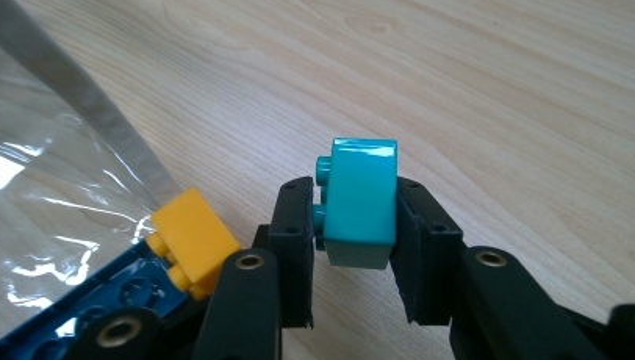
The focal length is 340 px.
Prompt: Which would the camera see as farther away: the point at x=179, y=41 or the point at x=451, y=165? Tell me briefly.
Response: Probably the point at x=179, y=41.

Prompt: Is the point at x=499, y=162 nearer to the camera than the point at x=590, y=72, or the other way round? Tell me briefly.
Response: The point at x=499, y=162 is in front.

Prompt: How far does the camera sit from the point at x=419, y=257, in centimetres? Tell me briefly.
Response: It's about 7.4cm away.

Prompt: From this vantage point, how far off is the point at x=379, y=246, in centimetres? Tell me briefly.
Response: It's about 9.1cm away.

Prompt: What is the distance between the camera and the point at x=354, y=280, in centimetres? Tell me briefly.
Response: It's roughly 14.0cm from the lens.

Prompt: Please give distance of the point at x=499, y=162 from the point at x=451, y=165. Give it in centimetres. Tell me briefly.
Response: 2.5cm

